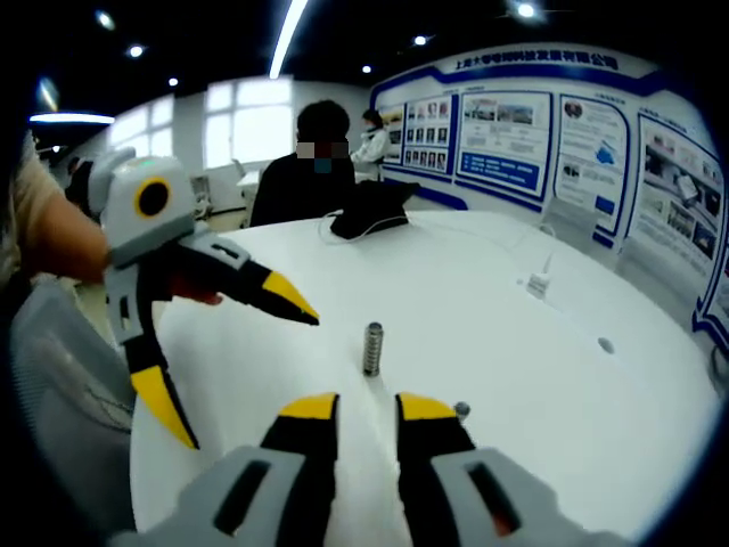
the surface at 507,390 depth value ... 0.190 meters
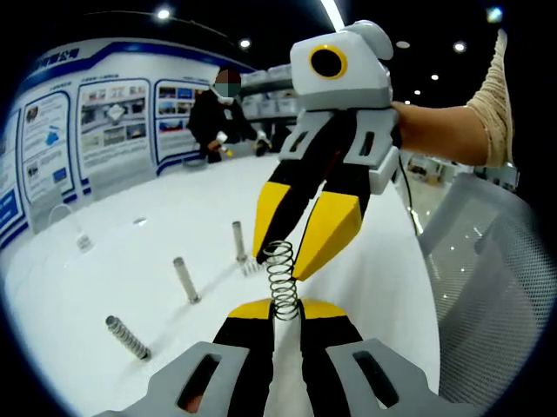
the surface at 422,306 depth value ... 0.147 meters
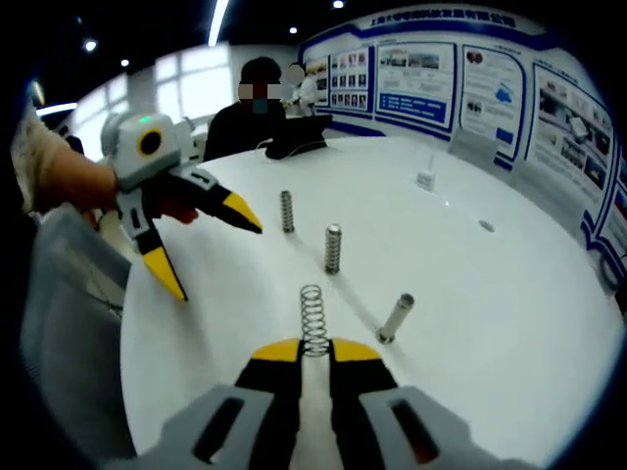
the surface at 441,139 depth value ... 1.734 meters
